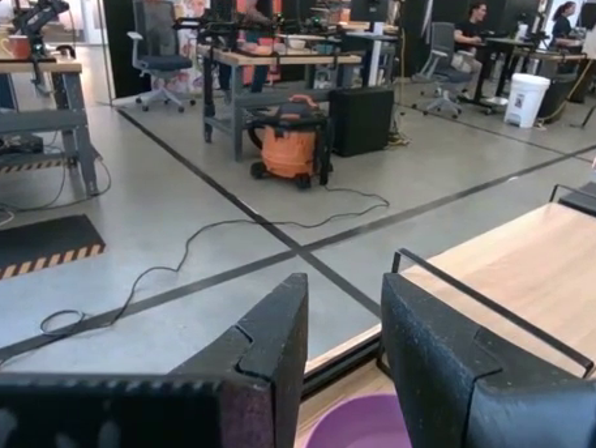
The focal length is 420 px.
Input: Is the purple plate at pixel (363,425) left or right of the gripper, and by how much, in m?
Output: right by 0.044 m
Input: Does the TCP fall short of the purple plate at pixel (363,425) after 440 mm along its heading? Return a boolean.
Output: false
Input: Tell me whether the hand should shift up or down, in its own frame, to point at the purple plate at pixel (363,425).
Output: down
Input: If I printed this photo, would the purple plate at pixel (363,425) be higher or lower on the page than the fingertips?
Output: lower
